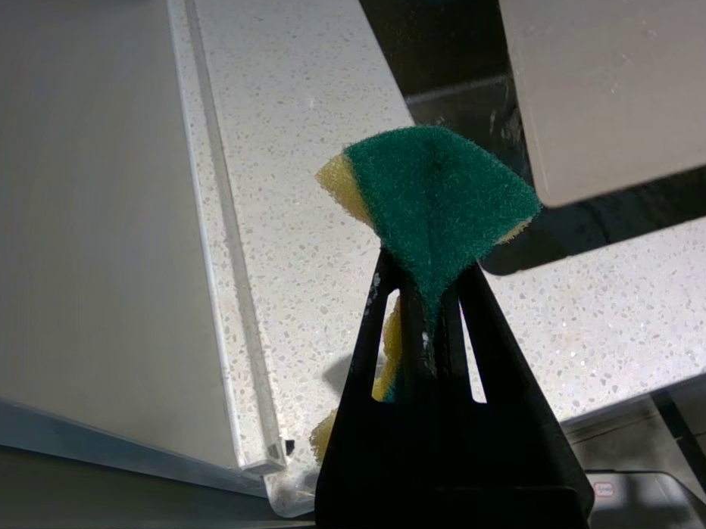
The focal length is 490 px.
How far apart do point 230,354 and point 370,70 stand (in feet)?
0.908

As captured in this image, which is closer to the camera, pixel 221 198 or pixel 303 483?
pixel 303 483

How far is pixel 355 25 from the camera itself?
46.6 cm

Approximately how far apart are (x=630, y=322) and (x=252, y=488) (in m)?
0.252

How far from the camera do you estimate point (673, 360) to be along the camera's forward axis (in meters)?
0.284

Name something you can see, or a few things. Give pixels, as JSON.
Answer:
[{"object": "green-and-yellow sponge", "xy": [432, 192]}]

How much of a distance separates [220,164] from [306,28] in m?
0.175

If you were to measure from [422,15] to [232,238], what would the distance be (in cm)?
43.3

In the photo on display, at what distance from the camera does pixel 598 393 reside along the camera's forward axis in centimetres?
28.0

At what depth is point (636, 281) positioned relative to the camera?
12.24 inches

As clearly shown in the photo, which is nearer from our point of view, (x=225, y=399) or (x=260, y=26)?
(x=225, y=399)

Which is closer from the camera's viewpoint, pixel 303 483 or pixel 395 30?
pixel 303 483

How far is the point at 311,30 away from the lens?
466 millimetres

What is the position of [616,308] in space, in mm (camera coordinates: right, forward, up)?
(169, 304, -28)

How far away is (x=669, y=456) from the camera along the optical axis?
0.830m

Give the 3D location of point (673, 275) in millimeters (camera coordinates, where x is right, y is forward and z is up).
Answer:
(212, 311, -7)

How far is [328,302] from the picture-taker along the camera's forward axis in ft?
1.077

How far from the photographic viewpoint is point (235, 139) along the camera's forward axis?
0.407 m
